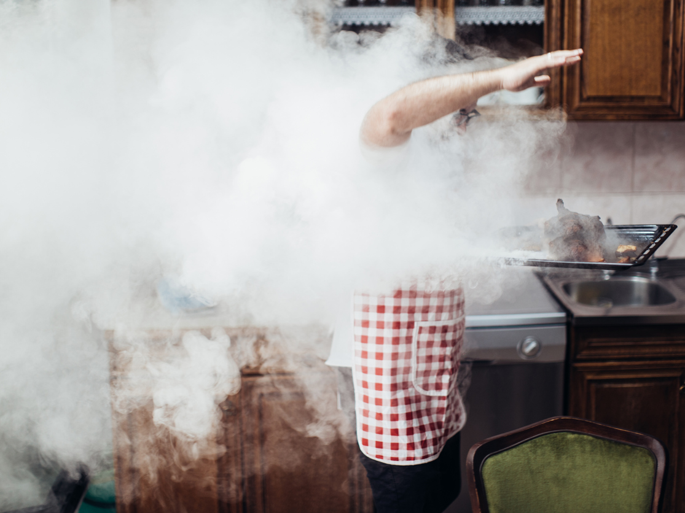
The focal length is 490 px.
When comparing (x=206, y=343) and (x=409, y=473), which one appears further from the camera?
(x=206, y=343)

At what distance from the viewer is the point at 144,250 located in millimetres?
1803

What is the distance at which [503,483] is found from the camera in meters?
1.04

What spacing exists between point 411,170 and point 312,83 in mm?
405

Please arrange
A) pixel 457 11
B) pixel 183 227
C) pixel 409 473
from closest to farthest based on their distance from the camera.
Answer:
pixel 409 473, pixel 183 227, pixel 457 11

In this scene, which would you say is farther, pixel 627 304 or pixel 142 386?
pixel 627 304

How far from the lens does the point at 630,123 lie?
233cm

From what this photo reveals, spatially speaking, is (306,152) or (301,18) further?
(301,18)

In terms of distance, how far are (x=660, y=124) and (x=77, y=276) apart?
2.59 metres

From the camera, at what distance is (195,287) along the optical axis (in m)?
1.69

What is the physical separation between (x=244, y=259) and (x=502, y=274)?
3.52ft

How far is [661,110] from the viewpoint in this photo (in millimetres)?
1997

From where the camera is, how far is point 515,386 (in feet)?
5.73

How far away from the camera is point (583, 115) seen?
6.59 ft

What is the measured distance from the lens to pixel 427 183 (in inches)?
48.8

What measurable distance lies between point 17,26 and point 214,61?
484 mm

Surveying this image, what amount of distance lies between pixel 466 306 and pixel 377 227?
683mm

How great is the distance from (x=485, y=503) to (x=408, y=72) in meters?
1.08

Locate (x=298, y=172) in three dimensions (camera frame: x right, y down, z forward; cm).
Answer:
(-11, -22, 128)

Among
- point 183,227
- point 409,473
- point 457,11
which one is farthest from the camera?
point 457,11

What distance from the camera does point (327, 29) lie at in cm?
194

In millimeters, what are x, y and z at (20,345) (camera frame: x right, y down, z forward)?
(-914, 252, 1425)

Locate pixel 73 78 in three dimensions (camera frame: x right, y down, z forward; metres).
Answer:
(-0.79, -0.52, 1.46)
